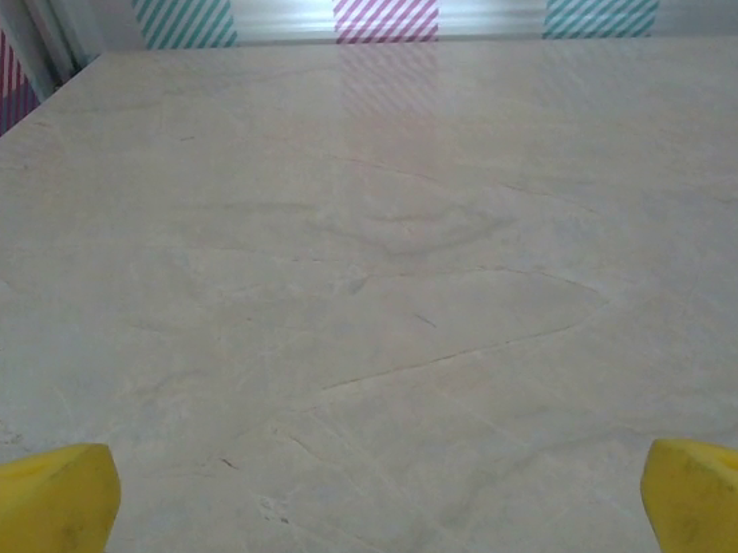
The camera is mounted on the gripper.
Question: Find the depth of the point at (165, 19).
Answer: 0.450 m

Question: In this picture, how far from the camera is the point at (435, 146)?
Answer: 0.304 m

Question: Distance of the point at (520, 417) from the lens?
Answer: 0.175 m

Question: How far apart, point to point, are the point at (710, 28) and the point at (417, 524)?
Answer: 0.464 m

Question: Which one is deeper in the image, the point at (68, 537) or the point at (697, 151)?
Answer: the point at (697, 151)

Question: Depth reading at the point at (710, 28)?
Answer: 0.419 m

